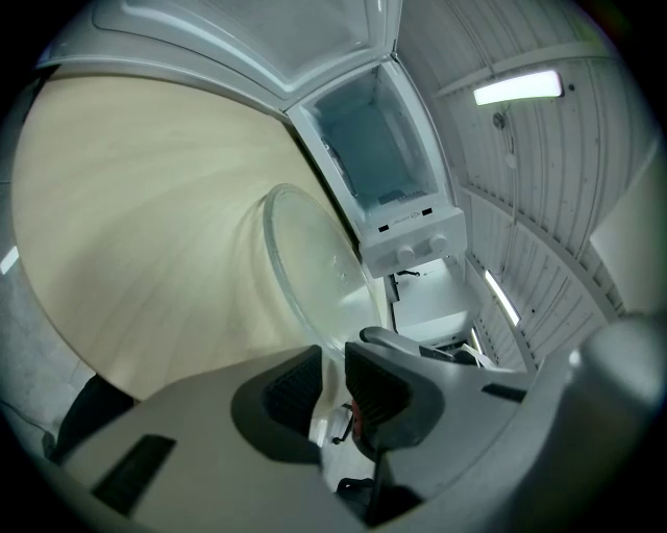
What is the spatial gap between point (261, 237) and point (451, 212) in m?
0.348

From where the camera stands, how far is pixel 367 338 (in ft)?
0.480

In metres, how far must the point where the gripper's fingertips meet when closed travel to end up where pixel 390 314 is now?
5.195

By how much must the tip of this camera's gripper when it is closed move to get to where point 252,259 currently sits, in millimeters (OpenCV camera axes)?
(-75, -60, 14)

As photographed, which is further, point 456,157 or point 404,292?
point 404,292

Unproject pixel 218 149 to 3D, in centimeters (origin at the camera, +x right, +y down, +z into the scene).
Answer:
(-11.0, -11.4, 11.0)

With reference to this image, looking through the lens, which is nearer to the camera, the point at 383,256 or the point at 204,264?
the point at 204,264

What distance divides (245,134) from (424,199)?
1.092ft

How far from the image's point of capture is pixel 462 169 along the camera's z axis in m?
2.424

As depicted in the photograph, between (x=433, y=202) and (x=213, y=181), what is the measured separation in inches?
14.41

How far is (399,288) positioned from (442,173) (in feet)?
18.154

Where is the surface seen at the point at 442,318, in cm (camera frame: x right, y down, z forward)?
(327.3, 151.5, 401.0)

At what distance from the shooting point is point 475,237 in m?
3.127

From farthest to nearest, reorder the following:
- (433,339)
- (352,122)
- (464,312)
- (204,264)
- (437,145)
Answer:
(433,339) → (464,312) → (352,122) → (437,145) → (204,264)

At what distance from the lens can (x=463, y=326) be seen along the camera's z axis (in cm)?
413.1

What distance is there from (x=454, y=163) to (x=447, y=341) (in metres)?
5.735

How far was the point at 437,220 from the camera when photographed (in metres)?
0.280

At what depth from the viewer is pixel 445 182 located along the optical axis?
25.4cm

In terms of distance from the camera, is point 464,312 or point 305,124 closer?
point 305,124

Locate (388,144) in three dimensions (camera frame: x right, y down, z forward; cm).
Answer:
(18.2, -40.3, 42.1)

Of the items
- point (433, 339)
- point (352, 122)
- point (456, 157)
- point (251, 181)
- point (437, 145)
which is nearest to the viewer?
point (251, 181)

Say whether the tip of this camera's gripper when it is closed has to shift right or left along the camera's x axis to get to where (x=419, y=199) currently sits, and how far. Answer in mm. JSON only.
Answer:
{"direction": "right", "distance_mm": 175}

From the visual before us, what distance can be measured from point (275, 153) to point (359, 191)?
1.147 ft

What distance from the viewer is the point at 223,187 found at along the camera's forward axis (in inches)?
4.39

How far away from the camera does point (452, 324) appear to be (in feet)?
13.599

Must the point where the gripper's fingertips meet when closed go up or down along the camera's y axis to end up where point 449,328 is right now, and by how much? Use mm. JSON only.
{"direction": "down", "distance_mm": 1963}

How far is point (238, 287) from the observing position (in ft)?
0.354
